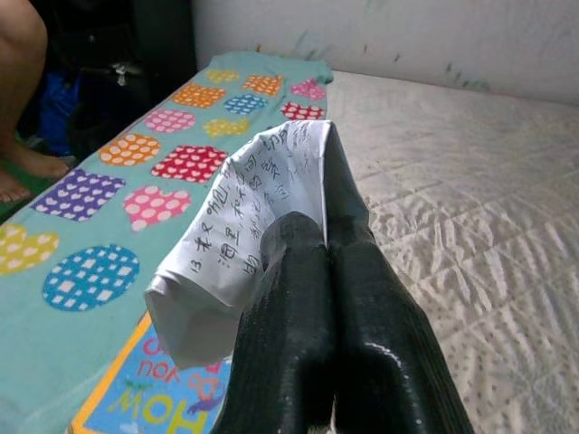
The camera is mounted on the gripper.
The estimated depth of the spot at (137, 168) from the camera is 79.6 centimeters.
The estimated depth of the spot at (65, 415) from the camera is 40.3 centimeters.
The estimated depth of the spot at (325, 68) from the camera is 130.2 centimeters.
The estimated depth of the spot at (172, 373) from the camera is 45.1 centimeters.
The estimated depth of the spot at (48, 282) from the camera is 55.6 centimeters.
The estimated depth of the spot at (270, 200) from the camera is 11.7 centimeters.
